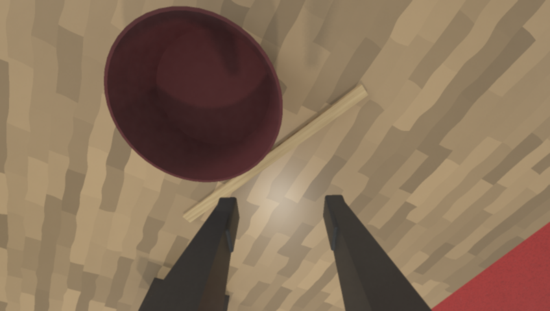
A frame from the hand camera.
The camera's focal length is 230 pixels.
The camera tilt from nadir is 26 deg.
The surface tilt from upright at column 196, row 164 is 5 deg.
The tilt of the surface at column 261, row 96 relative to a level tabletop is 0 deg.
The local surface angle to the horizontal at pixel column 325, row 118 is 0 deg.
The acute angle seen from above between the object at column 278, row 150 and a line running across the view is 39 deg.
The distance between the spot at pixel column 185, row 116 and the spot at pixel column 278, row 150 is 3 inches.
